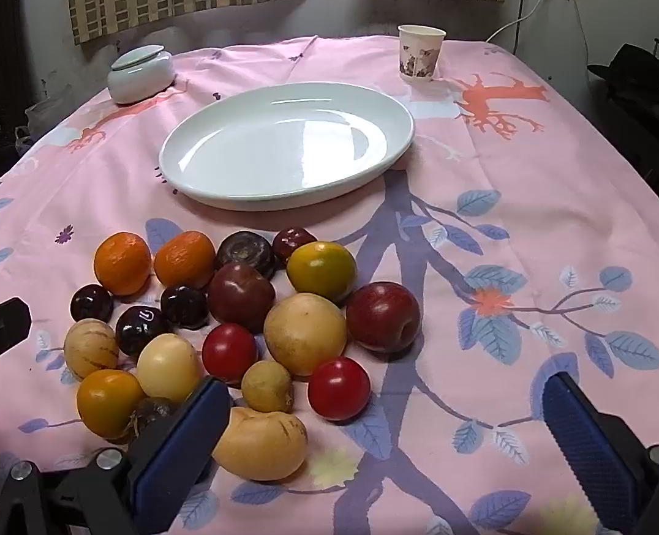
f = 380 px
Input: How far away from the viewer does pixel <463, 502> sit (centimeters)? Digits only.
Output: 13.3
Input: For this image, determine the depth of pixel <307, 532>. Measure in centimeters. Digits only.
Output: 12.9
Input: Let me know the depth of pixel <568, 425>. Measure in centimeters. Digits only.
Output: 7.9
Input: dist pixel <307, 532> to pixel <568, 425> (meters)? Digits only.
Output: 0.113
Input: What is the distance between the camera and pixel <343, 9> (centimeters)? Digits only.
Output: 104.0
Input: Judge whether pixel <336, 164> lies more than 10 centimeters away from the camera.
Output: yes
